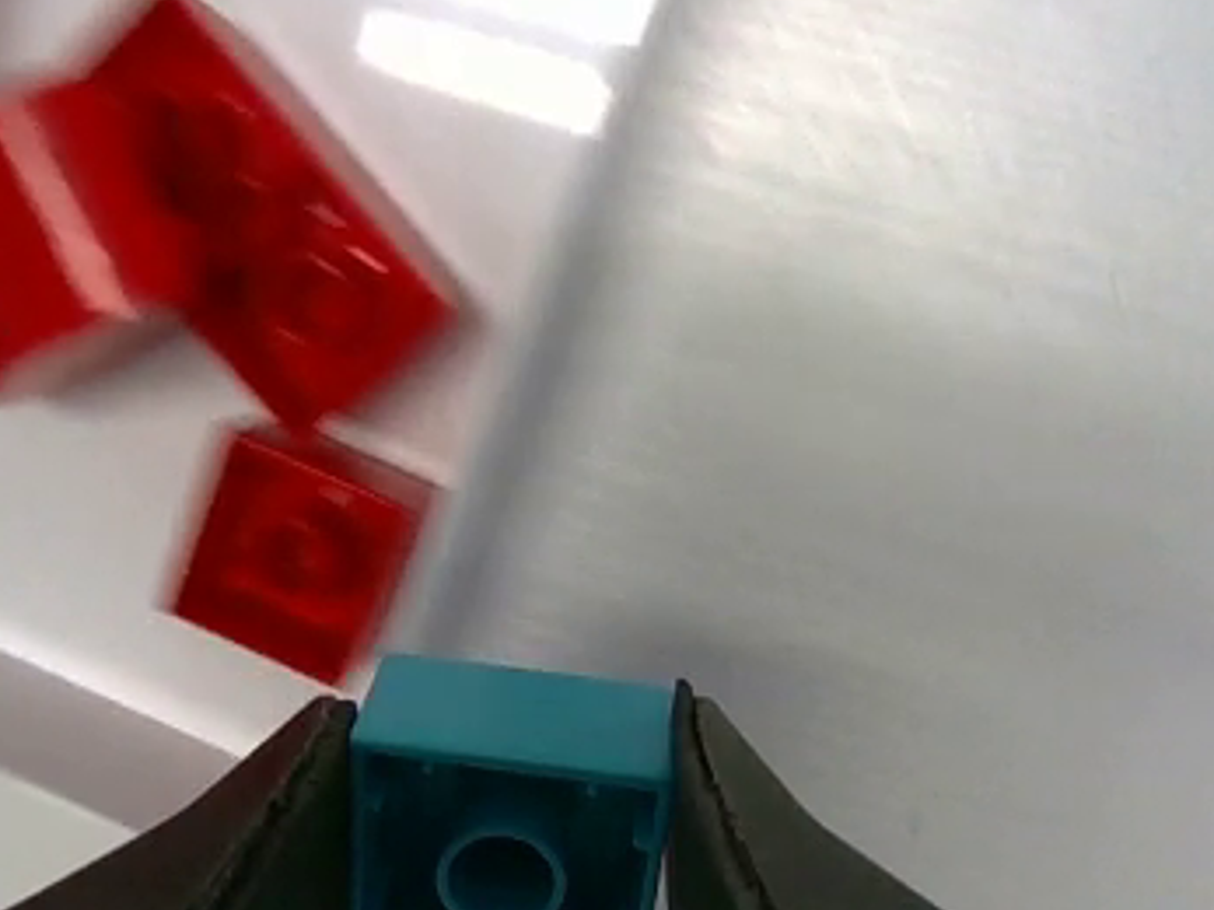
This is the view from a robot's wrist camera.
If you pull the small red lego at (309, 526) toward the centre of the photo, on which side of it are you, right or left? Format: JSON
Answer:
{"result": "right"}
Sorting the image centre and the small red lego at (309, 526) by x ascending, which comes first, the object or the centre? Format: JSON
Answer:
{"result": "the object"}
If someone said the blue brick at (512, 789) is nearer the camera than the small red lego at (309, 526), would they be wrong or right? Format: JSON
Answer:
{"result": "right"}
